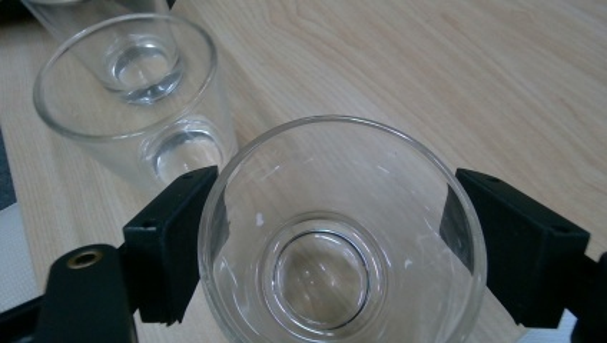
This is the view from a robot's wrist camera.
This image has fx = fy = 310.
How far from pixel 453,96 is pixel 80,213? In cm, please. About 26.2 cm, straight-line.
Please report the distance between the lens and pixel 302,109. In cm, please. Close to 22.4 cm.
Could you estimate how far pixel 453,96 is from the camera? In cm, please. Its depth is about 22.9 cm.
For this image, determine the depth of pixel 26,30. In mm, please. About 269 mm.
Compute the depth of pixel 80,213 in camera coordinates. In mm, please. 188 mm from the camera.
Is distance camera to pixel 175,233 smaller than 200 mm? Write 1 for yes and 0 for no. 1
